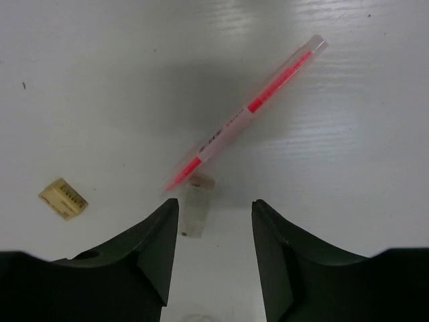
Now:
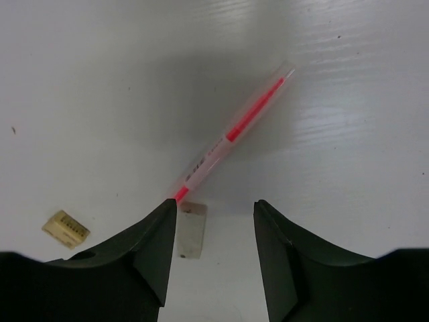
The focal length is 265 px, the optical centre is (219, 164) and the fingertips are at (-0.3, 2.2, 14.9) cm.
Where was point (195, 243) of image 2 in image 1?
[199, 220]
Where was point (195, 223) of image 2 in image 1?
[202, 198]
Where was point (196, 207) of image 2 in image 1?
[204, 182]
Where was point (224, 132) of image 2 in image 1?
[245, 103]
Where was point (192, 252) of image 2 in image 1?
[194, 230]
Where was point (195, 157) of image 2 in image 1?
[205, 135]
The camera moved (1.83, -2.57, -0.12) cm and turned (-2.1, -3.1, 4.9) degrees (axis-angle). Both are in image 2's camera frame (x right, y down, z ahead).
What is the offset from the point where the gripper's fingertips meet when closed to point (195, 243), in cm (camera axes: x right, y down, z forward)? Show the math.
Same point in image 1: (199, 220)
Lens distortion: small
With the camera's turn undone = (199, 220) rotated by (2.1, 3.1, -4.9) degrees = (218, 211)
Shift in y = 211 − 243 = -32 px
Pixels from centre = 211 − 164 = 47 px
Depth = (focal length × move down − pixels from centre × move ahead) / shift = (265 × (-2.57) − 47 × (-0.12)) / (-32) = (-681.05 − (-5.64)) / (-32) = -675.41 / (-32) = 21.1 cm
Right of the camera = (x − centre x) × depth / focal length = (195 − 219) × 21.1 / 265 = -1.9 cm
Down from the camera = (y − centre y) × depth / focal length = (243 − 164) × 21.1 / 265 = 6.3 cm
Offset = (right, down, depth) − fingertips = (-1.9, 6.3, 21.1) − (-0.3, 2.2, 14.9) = (-1.6, 4.1, 6.2) cm
Would closing now pinch that exact spot? no
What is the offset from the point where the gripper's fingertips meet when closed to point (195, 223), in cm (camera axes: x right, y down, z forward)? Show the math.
Same point in image 1: (202, 198)
Lens distortion: small
With the camera's turn undone = (202, 198) rotated by (2.1, 3.1, -4.9) degrees = (219, 189)
Shift in y = 189 − 223 = -34 px
Pixels from centre = 189 − 164 = 25 px
Depth = (focal length × move down − pixels from centre × move ahead) / shift = (265 × (-2.57) − 25 × (-0.12)) / (-34) = (-681.05 − (-3)) / (-34) = -678.05 / (-34) = 19.9 cm
Right of the camera = (x − centre x) × depth / focal length = (195 − 219) × 19.9 / 265 = -1.8 cm
Down from the camera = (y − centre y) × depth / focal length = (223 − 164) × 19.9 / 265 = 4.4 cm
Offset = (right, down, depth) − fingertips = (-1.8, 4.4, 19.9) − (-0.3, 2.2, 14.9) = (-1.5, 2.2, 5.0) cm
Would closing now pinch that exact spot? no
